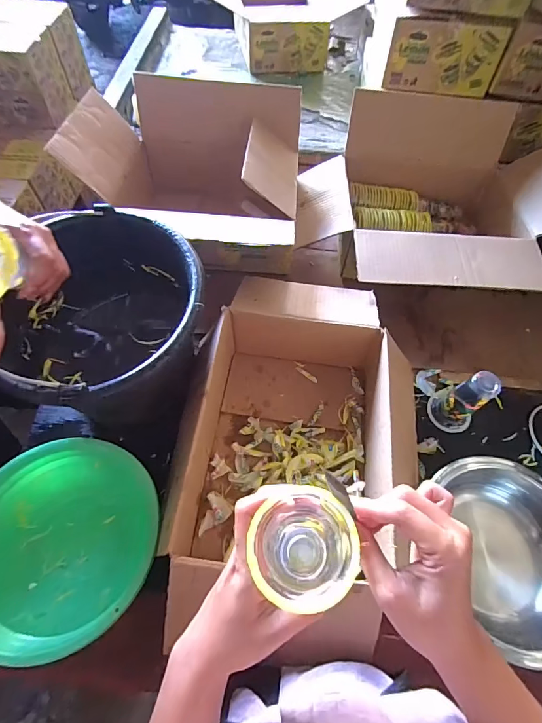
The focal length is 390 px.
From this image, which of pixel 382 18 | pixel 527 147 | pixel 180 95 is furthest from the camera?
pixel 382 18

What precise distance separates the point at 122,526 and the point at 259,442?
21.5 cm

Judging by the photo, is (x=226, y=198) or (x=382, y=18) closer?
(x=226, y=198)

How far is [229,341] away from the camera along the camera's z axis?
2.098 ft

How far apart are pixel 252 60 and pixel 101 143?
71.0cm

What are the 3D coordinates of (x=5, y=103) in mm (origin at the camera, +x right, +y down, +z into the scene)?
(-1053, -1030, 1533)

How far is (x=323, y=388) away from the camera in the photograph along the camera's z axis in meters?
0.664

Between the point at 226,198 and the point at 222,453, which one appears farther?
the point at 226,198

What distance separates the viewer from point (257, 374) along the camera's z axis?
677mm

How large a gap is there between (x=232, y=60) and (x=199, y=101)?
648 millimetres

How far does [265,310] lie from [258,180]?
238mm

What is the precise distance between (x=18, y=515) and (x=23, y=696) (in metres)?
0.826

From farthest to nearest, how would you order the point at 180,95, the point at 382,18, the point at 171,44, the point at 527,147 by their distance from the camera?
the point at 171,44, the point at 382,18, the point at 527,147, the point at 180,95

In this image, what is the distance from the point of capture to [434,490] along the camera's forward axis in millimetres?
292

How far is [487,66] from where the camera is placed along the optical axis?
2.606 feet

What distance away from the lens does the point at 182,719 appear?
266 mm

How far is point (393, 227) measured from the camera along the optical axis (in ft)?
2.600

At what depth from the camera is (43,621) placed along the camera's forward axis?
19.11 inches

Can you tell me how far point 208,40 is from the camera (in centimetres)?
128.6

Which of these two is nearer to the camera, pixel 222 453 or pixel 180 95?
pixel 222 453

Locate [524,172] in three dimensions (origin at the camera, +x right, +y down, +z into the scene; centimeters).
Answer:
(52.1, -38.8, 76.5)

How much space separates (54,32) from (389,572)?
7.121 ft

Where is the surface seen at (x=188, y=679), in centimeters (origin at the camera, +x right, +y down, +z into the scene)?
(-5.4, 21.2, 27.2)
